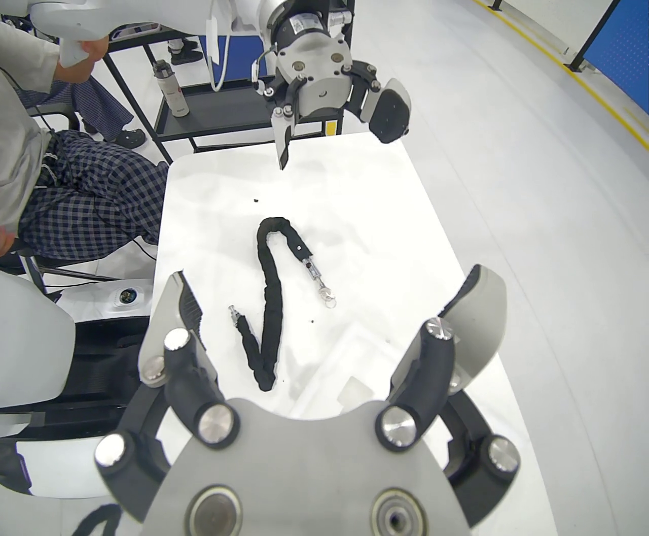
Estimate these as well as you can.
Point (53, 250) appears at a camera distance of six hundred twenty-two millimetres.
From the viewpoint of this photo, point (81, 314) is six hundred ninety-three millimetres away.
The distance from the camera to point (351, 142) is six hundred thirty-eight millimetres.
Between point (523, 147) and point (319, 32), the more distant from the lens is point (523, 147).
Looking at point (523, 212) and point (87, 447), the one further back is point (523, 212).
